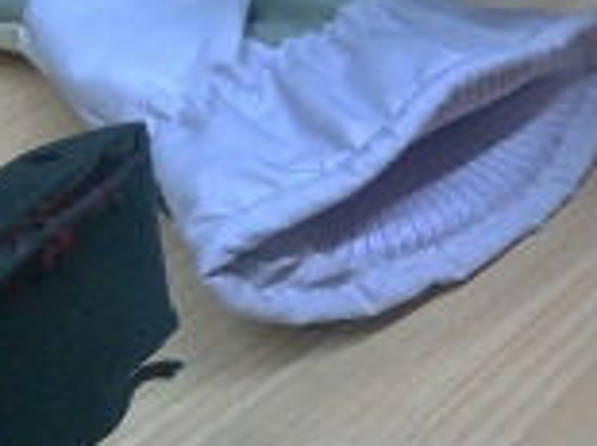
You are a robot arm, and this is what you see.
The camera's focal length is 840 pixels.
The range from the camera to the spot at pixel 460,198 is 0.18 m.
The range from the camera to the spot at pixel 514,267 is 0.18 m.
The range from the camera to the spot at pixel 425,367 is 0.17 m.
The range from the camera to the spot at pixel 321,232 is 0.17 m.
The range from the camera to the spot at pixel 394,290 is 0.17 m.
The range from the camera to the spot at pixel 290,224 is 0.15 m.
